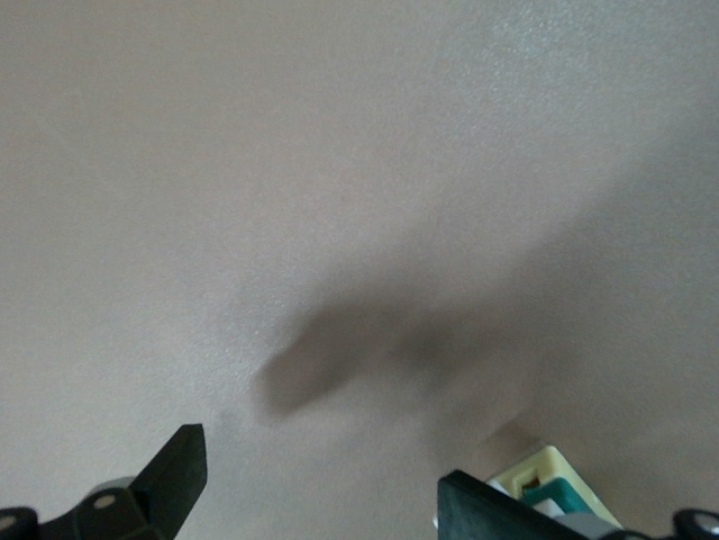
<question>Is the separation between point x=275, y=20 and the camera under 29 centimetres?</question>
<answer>Yep.</answer>
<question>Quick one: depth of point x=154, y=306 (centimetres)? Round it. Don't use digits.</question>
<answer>Seventeen centimetres.</answer>
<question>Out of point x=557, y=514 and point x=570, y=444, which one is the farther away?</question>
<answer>Point x=570, y=444.</answer>
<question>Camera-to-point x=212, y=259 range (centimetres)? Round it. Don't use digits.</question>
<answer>Sixteen centimetres.</answer>
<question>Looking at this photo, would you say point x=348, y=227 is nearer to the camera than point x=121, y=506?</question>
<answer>Nope.</answer>
